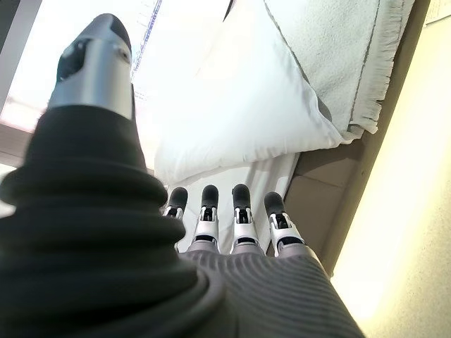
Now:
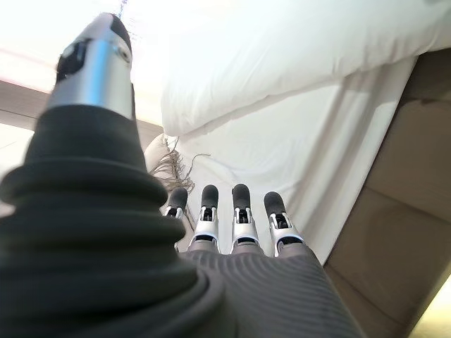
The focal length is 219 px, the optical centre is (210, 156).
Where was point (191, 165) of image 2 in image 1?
hidden
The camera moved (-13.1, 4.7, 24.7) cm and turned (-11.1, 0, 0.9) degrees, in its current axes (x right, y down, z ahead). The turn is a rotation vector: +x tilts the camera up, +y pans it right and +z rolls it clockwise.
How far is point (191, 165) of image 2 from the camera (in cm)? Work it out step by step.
Same point in image 1: hidden, so can't triangulate
Estimated depth ≈ 88.4 cm
